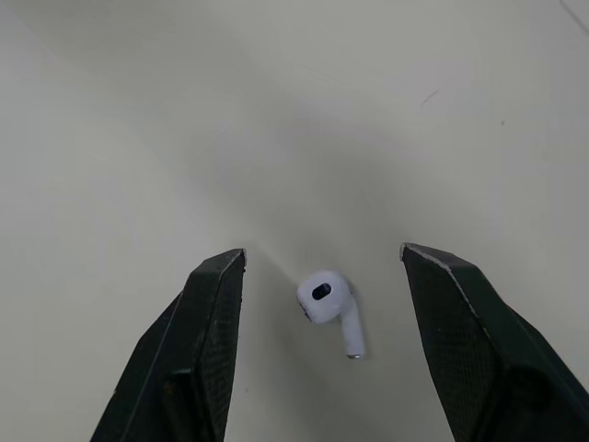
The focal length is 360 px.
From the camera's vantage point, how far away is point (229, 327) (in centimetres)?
7.7

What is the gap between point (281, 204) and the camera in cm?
11.8

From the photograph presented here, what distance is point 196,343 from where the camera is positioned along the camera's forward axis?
0.062 metres

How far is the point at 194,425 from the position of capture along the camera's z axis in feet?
0.205

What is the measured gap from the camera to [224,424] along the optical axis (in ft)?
0.235

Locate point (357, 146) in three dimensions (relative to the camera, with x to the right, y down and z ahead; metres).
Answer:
(0.021, -0.026, 0.124)

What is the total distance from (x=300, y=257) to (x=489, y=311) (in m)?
0.059

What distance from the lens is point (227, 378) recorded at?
0.074 m

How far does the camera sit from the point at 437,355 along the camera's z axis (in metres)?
0.079

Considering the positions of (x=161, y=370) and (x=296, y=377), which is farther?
(x=296, y=377)

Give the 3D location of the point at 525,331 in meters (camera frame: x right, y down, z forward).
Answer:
(0.040, 0.019, 0.063)

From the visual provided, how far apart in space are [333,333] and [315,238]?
30mm

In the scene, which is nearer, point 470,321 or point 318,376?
point 470,321

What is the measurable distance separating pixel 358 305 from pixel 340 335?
0.035ft

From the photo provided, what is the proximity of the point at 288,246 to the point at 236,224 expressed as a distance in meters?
0.018

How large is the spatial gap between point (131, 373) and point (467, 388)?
0.060 meters

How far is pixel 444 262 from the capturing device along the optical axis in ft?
0.259

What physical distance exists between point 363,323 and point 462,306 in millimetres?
45

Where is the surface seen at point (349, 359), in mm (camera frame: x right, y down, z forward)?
(16, 40, 106)

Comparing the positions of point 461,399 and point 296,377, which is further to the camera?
point 296,377

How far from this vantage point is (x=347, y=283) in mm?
112
